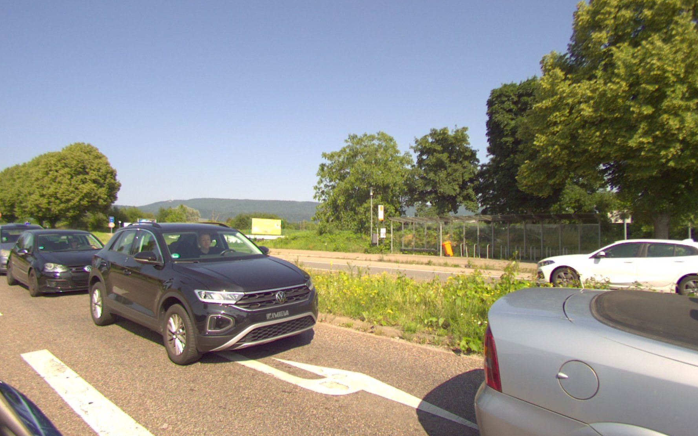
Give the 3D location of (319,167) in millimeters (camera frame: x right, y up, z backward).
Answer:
(-2985, 4960, -39150)

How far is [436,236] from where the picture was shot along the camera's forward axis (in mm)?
31300

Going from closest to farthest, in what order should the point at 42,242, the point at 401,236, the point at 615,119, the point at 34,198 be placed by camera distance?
the point at 42,242, the point at 615,119, the point at 401,236, the point at 34,198

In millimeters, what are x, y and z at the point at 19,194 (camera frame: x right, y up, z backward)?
(-65308, 4471, -76116)

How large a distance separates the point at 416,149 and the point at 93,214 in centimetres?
6204

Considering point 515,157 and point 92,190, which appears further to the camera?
point 92,190

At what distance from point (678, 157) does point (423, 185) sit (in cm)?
1873

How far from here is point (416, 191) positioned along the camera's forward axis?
33.8m

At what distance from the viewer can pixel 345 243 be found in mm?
30700

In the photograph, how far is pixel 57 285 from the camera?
8.14 m

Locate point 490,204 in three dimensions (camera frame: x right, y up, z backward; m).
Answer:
(12.96, 1.20, -36.04)

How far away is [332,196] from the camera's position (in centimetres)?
3571

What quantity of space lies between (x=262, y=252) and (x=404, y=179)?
28712 mm

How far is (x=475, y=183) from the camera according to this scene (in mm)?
32137

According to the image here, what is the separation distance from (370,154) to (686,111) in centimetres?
2253

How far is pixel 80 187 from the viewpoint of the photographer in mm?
65589

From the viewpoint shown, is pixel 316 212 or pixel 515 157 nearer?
pixel 515 157

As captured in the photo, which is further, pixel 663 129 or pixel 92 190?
pixel 92 190

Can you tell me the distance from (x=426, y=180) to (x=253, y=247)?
3053cm

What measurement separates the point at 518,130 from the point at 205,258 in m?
27.1

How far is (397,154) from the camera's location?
37.4 meters

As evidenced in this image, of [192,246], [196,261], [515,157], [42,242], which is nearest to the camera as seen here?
[196,261]

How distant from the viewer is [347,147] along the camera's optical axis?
3701 cm
